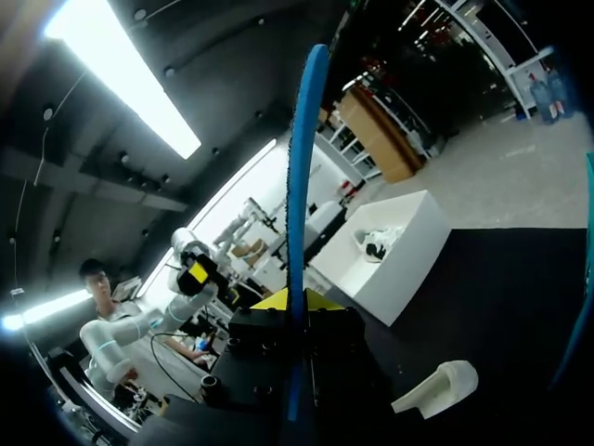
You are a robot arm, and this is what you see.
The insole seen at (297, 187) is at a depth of eight centimetres.
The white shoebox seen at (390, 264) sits thirty-six centimetres from the camera.
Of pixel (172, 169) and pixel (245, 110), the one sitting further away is pixel (245, 110).
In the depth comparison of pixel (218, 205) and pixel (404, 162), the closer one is pixel (404, 162).
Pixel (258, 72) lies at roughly three hundred three centimetres from the camera.
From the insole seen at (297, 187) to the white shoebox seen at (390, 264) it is thirty-five centimetres.
